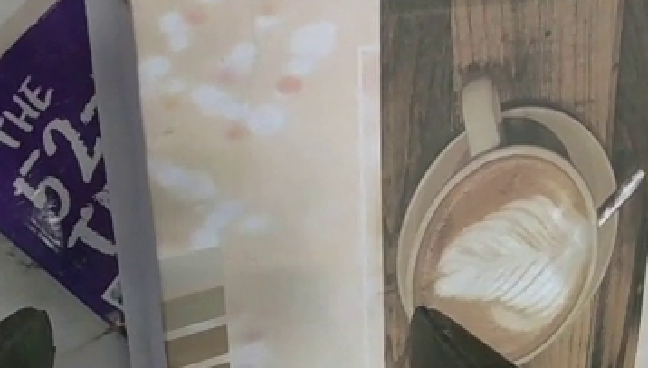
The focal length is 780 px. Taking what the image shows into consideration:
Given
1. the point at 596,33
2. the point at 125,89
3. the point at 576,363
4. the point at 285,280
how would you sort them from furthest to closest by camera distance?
the point at 576,363 → the point at 596,33 → the point at 285,280 → the point at 125,89

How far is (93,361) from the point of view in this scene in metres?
0.239

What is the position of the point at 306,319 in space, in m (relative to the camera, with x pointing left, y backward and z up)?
(0.005, -0.190, -0.033)

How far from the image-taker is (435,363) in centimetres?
12.7

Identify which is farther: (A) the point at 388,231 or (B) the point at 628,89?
(B) the point at 628,89

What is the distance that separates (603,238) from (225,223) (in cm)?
12.0

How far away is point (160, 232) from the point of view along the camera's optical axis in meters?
0.166

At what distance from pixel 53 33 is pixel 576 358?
176 millimetres

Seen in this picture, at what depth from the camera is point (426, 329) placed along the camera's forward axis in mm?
135

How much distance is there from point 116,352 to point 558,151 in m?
0.146

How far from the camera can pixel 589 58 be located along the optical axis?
0.215m

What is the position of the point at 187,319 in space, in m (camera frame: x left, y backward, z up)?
(0.031, -0.173, -0.031)

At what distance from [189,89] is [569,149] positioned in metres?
0.112

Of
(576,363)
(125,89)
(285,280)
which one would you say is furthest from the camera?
(576,363)

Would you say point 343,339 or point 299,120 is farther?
point 343,339

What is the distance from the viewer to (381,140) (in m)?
0.190

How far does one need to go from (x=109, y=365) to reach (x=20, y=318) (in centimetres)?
11.9

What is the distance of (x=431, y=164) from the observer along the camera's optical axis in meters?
0.199

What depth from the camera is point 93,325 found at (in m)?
0.237

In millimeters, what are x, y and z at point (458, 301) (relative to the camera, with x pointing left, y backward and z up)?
(-36, -214, -32)

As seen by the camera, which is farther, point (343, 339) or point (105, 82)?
point (343, 339)

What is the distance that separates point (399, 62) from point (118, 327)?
0.357ft

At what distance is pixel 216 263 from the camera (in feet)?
0.572
